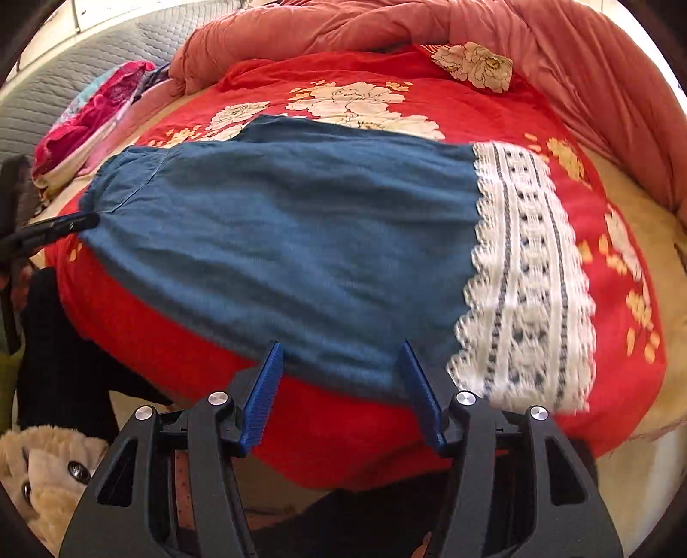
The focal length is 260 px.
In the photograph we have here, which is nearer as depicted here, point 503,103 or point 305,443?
point 305,443

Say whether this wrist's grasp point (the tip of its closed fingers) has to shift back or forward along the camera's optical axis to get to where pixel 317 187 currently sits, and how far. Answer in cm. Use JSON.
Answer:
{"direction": "forward", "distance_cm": 2.7}

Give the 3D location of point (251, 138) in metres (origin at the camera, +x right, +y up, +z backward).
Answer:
(-0.092, 0.149, -0.231)

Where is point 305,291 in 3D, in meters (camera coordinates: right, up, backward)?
(-0.017, -0.004, -0.121)

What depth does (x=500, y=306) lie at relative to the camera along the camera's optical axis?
105mm

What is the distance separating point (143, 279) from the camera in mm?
138

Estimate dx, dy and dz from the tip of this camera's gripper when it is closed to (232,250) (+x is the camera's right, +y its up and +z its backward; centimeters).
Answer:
(-6.2, 5.5, -1.0)

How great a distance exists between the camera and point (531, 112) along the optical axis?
0.272 m

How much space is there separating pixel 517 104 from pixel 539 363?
0.435 m

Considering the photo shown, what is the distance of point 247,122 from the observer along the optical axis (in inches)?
12.35

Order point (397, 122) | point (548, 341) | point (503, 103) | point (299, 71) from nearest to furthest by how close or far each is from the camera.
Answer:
point (548, 341) < point (397, 122) < point (503, 103) < point (299, 71)

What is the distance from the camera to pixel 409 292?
0.381 feet

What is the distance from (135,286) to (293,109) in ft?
1.042

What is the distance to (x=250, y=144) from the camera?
18.5cm

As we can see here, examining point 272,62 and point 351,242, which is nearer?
point 351,242

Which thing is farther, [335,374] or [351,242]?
[351,242]

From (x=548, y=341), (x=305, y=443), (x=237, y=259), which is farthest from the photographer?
(x=237, y=259)

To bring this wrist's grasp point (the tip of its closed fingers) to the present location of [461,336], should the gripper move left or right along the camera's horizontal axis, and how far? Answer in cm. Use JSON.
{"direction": "right", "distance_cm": 5.0}

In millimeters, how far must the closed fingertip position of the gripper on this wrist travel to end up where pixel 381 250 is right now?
56

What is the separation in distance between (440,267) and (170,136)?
0.508 m

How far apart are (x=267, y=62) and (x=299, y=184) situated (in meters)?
0.609

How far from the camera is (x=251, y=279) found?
5.08 inches

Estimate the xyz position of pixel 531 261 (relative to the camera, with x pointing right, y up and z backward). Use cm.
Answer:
(9.9, 1.1, -11.1)

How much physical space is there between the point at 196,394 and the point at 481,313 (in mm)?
166

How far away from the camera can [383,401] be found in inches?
4.15

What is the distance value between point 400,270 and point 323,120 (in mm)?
250

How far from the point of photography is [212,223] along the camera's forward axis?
0.155 metres
